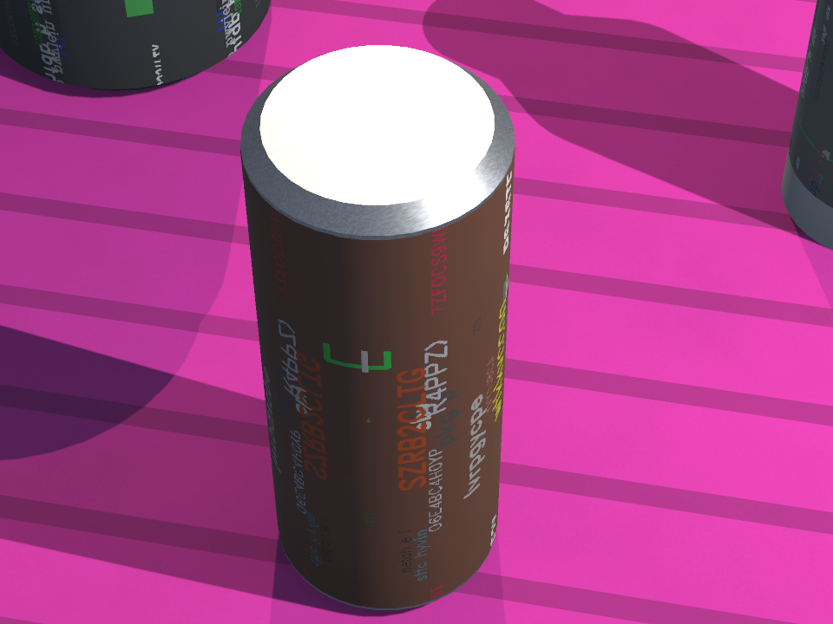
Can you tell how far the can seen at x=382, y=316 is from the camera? 37.1 centimeters
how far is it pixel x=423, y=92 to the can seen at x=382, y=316 4.5 centimeters
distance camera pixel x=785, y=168 54.0 centimeters
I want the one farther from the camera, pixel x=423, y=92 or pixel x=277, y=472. pixel x=277, y=472
